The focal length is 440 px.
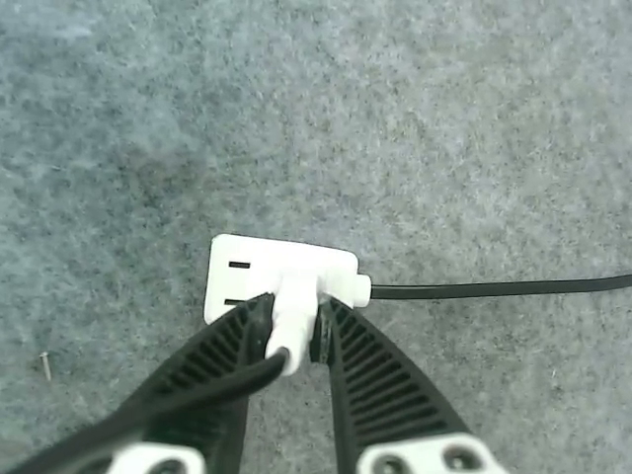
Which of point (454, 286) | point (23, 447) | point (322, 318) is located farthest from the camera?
point (454, 286)

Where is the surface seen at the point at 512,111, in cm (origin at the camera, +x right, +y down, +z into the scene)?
(8.0, -5.4, 19.2)

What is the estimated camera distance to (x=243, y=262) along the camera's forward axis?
0.470 ft

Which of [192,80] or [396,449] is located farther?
[192,80]

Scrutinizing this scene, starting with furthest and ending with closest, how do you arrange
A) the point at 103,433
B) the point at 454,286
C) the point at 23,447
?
the point at 454,286
the point at 23,447
the point at 103,433

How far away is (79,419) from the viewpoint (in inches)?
5.87

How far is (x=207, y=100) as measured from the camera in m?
0.163

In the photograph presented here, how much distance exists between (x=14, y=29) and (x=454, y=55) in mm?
163

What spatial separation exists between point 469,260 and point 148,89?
13.9 centimetres

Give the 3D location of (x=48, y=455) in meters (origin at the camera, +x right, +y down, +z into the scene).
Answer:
(-0.042, 0.033, 0.067)

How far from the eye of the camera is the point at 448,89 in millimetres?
185

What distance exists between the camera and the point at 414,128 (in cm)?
18.1

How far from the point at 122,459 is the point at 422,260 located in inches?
5.23

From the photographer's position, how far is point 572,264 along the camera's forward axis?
7.70 inches

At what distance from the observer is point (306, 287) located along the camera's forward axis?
0.439 feet

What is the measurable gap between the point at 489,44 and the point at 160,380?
182 millimetres

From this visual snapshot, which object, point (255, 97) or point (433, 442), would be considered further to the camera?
point (255, 97)

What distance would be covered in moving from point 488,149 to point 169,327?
0.145m

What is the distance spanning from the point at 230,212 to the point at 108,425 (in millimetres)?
98

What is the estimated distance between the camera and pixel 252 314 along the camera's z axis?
0.387 feet

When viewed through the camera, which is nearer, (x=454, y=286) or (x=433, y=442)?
(x=433, y=442)

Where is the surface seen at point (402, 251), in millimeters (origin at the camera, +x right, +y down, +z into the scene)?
(30, 6, 177)

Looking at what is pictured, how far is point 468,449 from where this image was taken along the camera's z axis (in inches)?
3.07
